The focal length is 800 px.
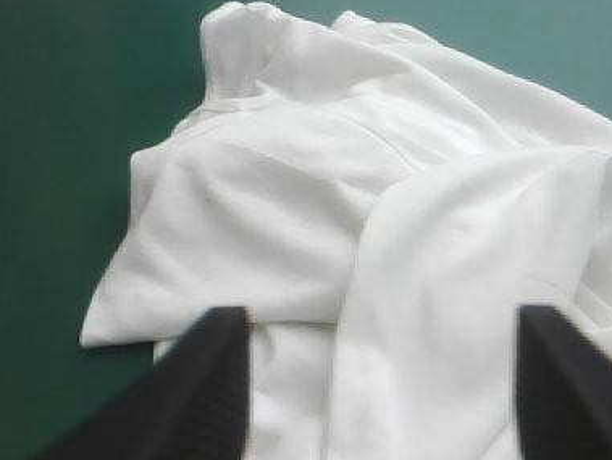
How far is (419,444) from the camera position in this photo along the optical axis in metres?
0.297

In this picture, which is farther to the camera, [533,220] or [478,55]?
[478,55]

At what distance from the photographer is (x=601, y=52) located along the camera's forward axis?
50.7 cm

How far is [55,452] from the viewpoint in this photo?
3.29 inches

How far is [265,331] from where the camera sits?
355 mm

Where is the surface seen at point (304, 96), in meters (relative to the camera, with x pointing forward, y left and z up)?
(0.471, 0.001, 0.080)

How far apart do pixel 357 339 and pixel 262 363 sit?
0.041 meters

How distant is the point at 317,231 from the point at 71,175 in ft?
0.545

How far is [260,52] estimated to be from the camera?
1.589 feet

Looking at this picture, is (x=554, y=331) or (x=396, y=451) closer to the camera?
(x=554, y=331)

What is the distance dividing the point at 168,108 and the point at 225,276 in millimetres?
175

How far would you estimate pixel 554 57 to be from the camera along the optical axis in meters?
0.508

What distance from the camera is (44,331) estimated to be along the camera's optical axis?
0.374 m

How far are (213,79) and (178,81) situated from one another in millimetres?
60

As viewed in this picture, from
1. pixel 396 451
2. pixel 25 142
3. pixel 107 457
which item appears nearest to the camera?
pixel 107 457

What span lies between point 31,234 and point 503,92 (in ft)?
0.883

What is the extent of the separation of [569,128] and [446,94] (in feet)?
0.237

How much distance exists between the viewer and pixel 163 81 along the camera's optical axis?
54.3 centimetres

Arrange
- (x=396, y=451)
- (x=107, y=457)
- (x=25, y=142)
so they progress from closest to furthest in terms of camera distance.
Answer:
(x=107, y=457) < (x=396, y=451) < (x=25, y=142)

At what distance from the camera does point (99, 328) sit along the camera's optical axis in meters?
0.371

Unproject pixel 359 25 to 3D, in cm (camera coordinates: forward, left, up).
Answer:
(52.9, -3.6, 13.9)

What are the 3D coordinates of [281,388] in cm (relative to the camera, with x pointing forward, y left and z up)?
(33.0, 0.9, -6.3)
